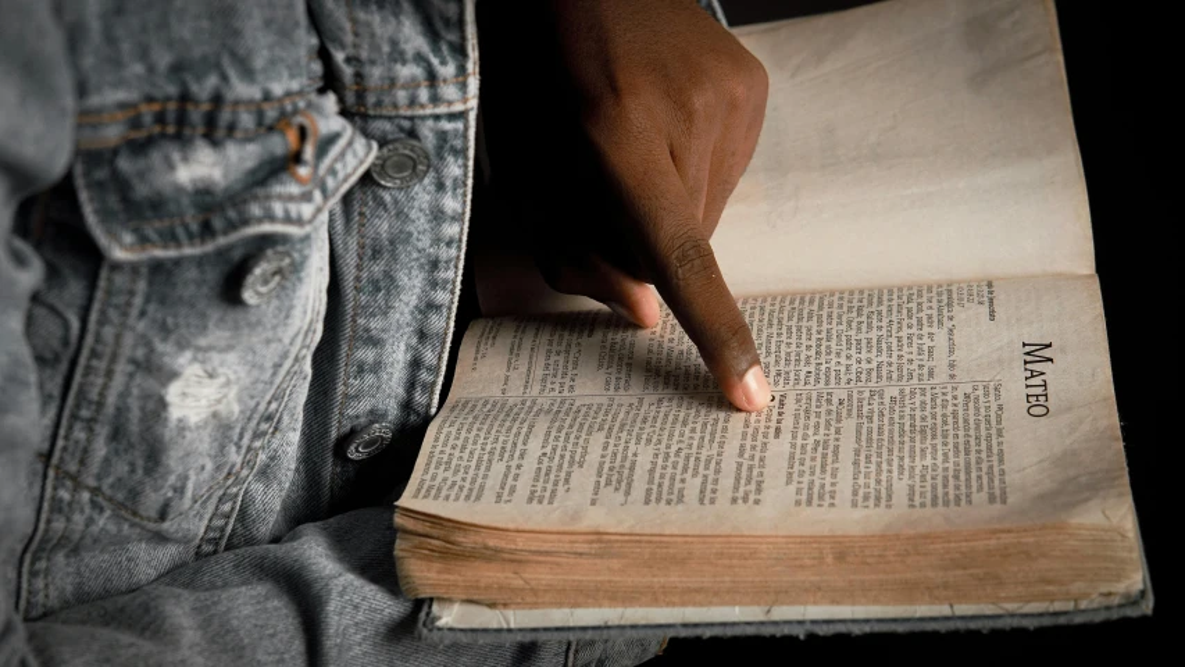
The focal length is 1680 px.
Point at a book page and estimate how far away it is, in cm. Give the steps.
Position in the image: (821, 438)
Edges: (427, 438), (1110, 399)
Span in pixels = √((1110 − 427)² + (438 − 399)²) = 684 px
Actual span ≈ 22.3 cm
Depth = focal length × actual span / span in pixels = 1680 × 22.3 / 684 = 54.8 cm
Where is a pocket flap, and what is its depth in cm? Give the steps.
Position in the image: (216, 181)
Edges: (82, 206), (374, 150)
Span in pixels = √((374 − 82)² + (206 − 150)²) = 297 px
Actual span ≈ 8.5 cm
Depth = focal length × actual span / span in pixels = 1680 × 8.5 / 297 = 48.1 cm
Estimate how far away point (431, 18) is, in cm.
53.0
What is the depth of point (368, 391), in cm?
58.2
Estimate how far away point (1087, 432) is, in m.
0.53
